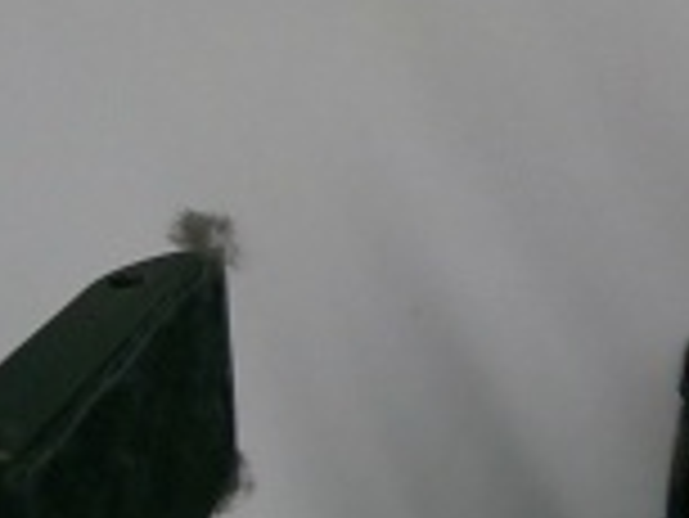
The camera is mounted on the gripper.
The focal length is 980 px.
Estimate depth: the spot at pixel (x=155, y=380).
8.4 cm
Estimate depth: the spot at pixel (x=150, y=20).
20.0 cm
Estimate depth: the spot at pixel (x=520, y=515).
15.5 cm
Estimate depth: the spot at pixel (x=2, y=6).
20.9 cm
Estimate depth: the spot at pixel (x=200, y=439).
9.3 cm
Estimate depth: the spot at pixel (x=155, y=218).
18.6 cm
